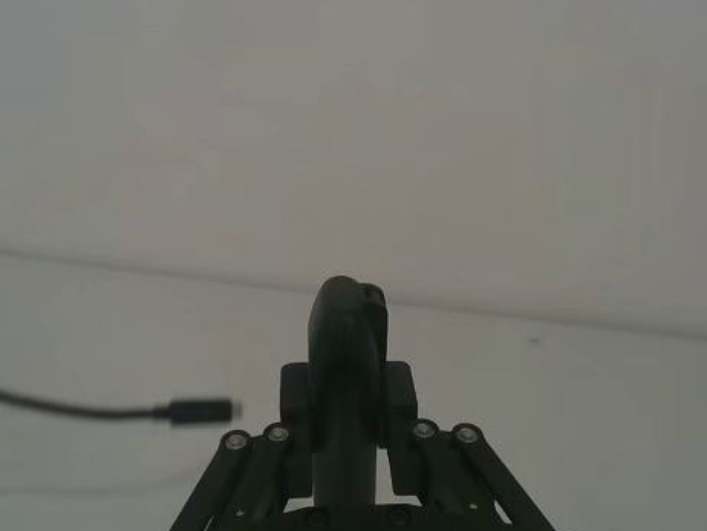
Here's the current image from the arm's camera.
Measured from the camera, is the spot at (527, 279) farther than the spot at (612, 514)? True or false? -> True.
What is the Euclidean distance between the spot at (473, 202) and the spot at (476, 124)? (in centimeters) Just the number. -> 7.8
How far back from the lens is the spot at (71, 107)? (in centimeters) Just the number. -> 59.6
